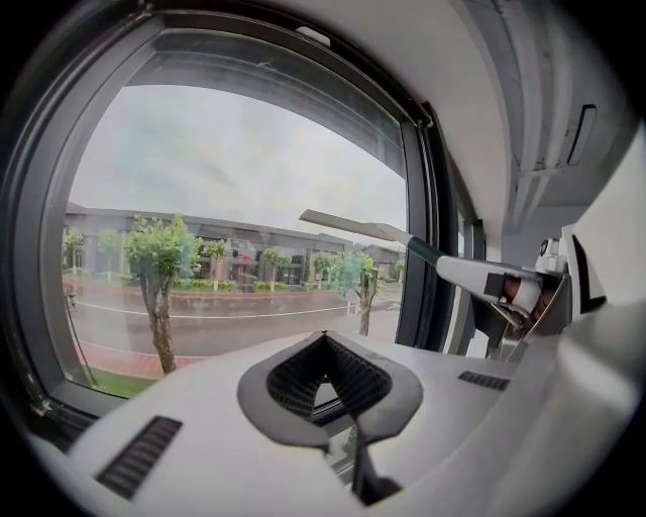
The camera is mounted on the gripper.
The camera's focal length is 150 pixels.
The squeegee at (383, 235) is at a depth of 9.2 inches.
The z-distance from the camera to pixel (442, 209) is 13.4 inches.
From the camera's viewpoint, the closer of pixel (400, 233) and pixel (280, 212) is pixel (400, 233).
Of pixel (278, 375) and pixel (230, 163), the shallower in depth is pixel (278, 375).
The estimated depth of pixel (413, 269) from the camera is 15.0 inches.
